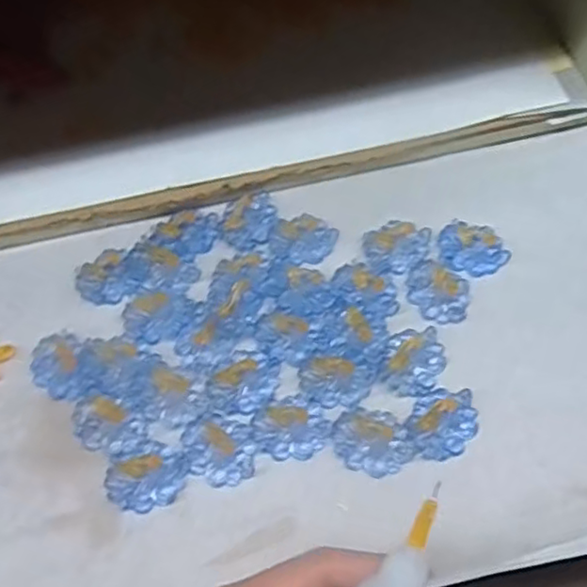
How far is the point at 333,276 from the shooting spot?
343mm

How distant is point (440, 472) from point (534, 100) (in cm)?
22.3

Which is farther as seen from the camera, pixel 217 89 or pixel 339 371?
pixel 217 89

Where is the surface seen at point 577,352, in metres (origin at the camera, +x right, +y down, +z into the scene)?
(0.146, 0.030, 0.321)

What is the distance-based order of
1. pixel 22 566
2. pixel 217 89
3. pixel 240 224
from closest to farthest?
pixel 22 566 → pixel 240 224 → pixel 217 89

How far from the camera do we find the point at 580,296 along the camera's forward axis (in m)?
0.336

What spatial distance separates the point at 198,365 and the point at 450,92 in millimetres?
220

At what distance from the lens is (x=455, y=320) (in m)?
0.330

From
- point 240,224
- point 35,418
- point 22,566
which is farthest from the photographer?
point 240,224

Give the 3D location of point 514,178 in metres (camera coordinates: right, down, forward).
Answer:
(0.131, -0.068, 0.371)

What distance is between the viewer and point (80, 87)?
1.317 ft

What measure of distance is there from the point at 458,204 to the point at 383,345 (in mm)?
102

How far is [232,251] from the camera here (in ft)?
1.154

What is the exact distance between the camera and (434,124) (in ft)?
1.202

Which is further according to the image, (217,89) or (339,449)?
(217,89)

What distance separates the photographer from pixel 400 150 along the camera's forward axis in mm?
363

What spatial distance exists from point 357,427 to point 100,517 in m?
0.126

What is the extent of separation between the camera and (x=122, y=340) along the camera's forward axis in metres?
0.325

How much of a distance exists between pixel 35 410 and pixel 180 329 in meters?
0.081

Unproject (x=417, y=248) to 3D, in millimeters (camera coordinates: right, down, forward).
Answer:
(69, -25, 349)

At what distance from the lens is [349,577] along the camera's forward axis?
0.236 metres

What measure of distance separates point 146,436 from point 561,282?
232mm

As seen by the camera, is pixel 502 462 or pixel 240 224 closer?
pixel 502 462
